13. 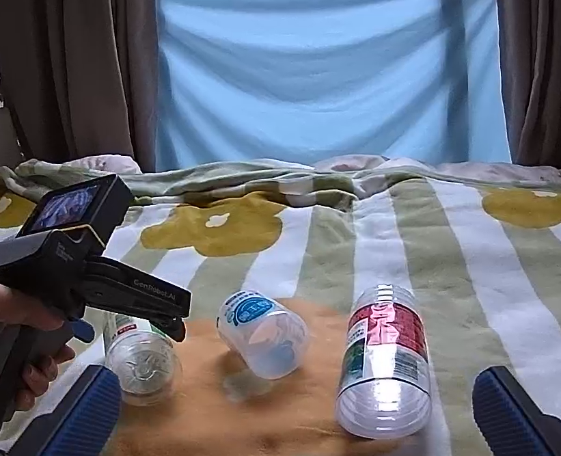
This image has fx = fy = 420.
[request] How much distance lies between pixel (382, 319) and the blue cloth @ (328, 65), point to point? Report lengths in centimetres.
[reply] 103.8 centimetres
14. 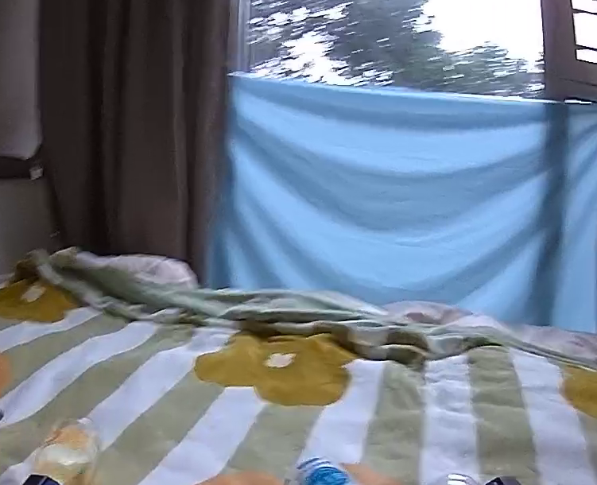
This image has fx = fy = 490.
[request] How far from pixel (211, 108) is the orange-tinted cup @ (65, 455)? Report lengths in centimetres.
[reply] 101.4 centimetres
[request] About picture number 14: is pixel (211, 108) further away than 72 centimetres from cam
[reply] yes
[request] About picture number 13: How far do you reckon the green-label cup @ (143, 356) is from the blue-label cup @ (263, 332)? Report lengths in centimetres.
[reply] 10.0 centimetres
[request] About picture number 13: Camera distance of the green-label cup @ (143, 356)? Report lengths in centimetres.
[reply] 31.7 centimetres
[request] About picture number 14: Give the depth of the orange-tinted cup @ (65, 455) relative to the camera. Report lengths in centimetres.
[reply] 38.9 centimetres
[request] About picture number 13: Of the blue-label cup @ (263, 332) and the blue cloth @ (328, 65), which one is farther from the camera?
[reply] the blue cloth
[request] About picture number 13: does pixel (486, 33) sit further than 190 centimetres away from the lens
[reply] no
